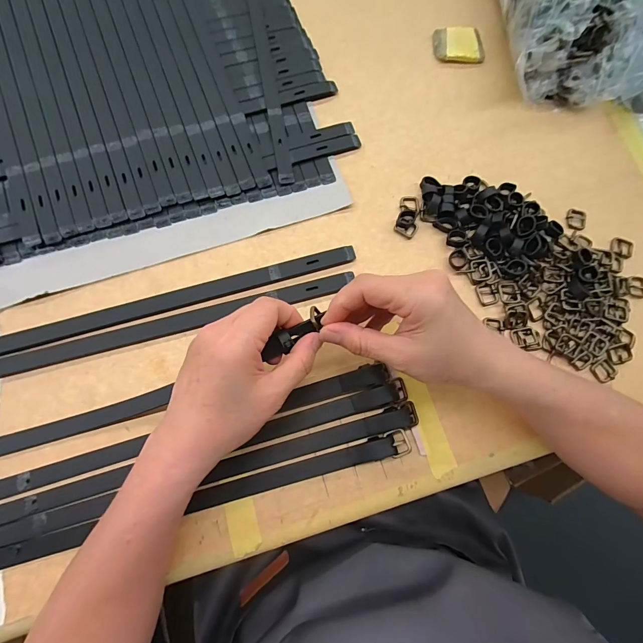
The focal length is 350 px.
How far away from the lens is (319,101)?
394 mm

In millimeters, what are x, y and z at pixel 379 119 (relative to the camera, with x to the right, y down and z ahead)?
(66, -228, 396)

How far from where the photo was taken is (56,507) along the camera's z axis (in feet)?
0.919

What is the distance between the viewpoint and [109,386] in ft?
1.006

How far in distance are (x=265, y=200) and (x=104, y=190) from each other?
157 mm

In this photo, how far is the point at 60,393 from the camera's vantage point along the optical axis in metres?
0.307

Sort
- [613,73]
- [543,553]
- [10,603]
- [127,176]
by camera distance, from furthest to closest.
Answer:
1. [543,553]
2. [613,73]
3. [127,176]
4. [10,603]

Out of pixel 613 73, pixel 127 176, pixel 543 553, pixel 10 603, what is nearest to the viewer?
pixel 10 603

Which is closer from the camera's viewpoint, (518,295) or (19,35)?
(518,295)

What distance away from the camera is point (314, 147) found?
14.84 inches

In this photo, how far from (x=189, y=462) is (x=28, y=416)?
180 mm

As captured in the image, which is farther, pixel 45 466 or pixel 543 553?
pixel 543 553

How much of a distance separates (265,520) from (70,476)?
0.534 feet

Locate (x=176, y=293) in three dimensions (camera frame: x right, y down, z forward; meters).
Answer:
(-0.140, -0.027, 0.338)

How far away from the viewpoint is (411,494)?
0.988ft

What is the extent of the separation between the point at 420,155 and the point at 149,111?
29.5cm

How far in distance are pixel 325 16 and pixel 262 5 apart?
7.7 centimetres

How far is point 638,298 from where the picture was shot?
35.9cm

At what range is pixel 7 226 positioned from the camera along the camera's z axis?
33.5 centimetres

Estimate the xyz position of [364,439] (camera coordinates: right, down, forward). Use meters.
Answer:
(0.037, 0.103, 0.305)

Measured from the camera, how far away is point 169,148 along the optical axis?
14.26 inches

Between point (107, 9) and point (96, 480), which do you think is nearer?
point (96, 480)

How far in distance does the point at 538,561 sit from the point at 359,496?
688 millimetres
